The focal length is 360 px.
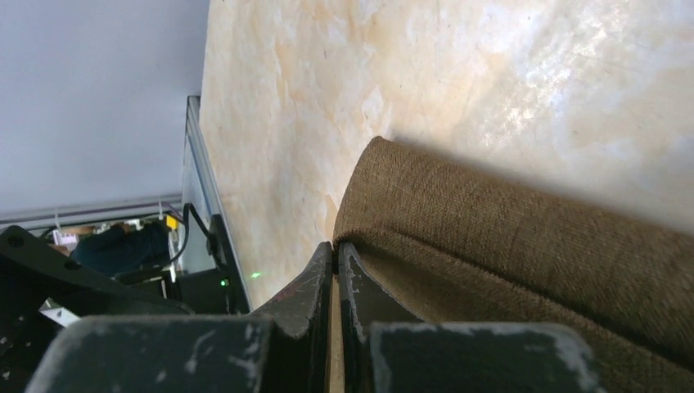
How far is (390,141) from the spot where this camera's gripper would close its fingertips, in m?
0.051

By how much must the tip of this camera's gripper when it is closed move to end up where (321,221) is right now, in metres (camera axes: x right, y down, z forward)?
(-0.013, -0.006, 0.084)

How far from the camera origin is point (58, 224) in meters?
0.643

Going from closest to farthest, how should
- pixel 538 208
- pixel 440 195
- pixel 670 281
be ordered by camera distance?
pixel 670 281, pixel 538 208, pixel 440 195

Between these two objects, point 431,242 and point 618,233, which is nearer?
point 618,233

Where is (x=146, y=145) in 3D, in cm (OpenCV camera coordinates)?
(-34.9, -9.3, 61.1)

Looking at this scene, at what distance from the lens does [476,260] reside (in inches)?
4.44

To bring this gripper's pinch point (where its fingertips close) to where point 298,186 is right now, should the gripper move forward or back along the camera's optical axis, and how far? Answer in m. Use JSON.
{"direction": "forward", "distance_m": 0.106}

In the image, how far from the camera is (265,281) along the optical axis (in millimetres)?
356

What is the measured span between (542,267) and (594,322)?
1.7 centimetres

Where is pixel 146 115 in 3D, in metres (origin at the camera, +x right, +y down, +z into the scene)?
(-0.319, -0.132, 0.559)

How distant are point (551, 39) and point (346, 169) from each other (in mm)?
119

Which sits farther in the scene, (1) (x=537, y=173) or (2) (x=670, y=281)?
(1) (x=537, y=173)

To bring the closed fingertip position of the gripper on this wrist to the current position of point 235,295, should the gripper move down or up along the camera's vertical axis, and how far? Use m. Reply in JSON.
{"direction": "down", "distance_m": 0.098}

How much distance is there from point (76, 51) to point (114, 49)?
0.133 feet

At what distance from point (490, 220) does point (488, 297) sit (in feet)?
0.079

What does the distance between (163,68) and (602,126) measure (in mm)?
551

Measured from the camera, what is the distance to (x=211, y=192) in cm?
50.8

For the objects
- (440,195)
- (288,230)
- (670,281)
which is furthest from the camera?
(288,230)

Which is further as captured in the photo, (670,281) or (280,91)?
(280,91)

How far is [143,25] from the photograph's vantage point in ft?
1.438

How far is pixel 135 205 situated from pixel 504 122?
0.766 m

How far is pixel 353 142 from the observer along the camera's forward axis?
188mm

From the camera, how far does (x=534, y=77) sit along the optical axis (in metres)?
0.103

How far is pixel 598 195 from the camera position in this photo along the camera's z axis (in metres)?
0.093

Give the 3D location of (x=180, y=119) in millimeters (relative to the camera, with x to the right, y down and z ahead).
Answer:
(-281, -133, 593)

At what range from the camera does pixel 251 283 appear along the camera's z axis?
1.318ft
